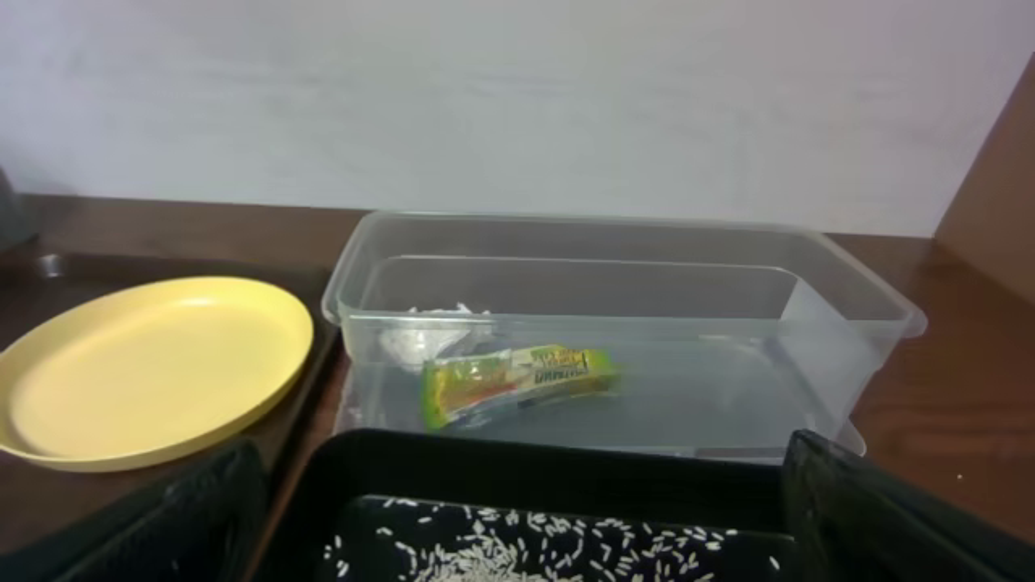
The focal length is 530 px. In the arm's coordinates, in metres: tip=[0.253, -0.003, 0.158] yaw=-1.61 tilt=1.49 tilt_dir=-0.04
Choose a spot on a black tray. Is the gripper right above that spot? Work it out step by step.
Black tray: at (49, 498)
Spot straight below the gripper: below the picture
Error right in the picture ~ -0.231 m
Error up in the picture ~ 0.111 m
Picture right, in the arm's axes = (cos(yaw), sin(yaw)) = (cos(-1.61), sin(-1.61)) = (-0.039, -0.999)
Picture up, in the arm's axes = (-sin(yaw), cos(yaw)) = (0.999, -0.039)
Move = error right * picture right + error up * picture up = -0.231 * (-0.039, -0.999) + 0.111 * (0.999, -0.039) = (0.120, 0.226) m
Goal = tip + move = (0.253, -0.003) + (0.120, 0.226) = (0.373, 0.223) m
Length of the move = sqrt(0.120**2 + 0.226**2) = 0.256 m
Lined up (within 0.02 m)? 0.256 >= 0.02, so no
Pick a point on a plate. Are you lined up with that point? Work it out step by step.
Plate: at (152, 371)
Spot straight below the gripper: below the picture
Error right in the picture ~ -0.237 m
Error up in the picture ~ 0.210 m
Picture right, in the arm's axes = (cos(yaw), sin(yaw)) = (cos(-1.61), sin(-1.61)) = (-0.039, -0.999)
Picture up, in the arm's axes = (-sin(yaw), cos(yaw)) = (0.999, -0.039)
Move = error right * picture right + error up * picture up = -0.237 * (-0.039, -0.999) + 0.210 * (0.999, -0.039) = (0.219, 0.229) m
Goal = tip + move = (0.253, -0.003) + (0.219, 0.229) = (0.472, 0.226) m
Length of the move = sqrt(0.219**2 + 0.229**2) = 0.317 m
Lined up (within 0.02 m)? 0.317 >= 0.02, so no
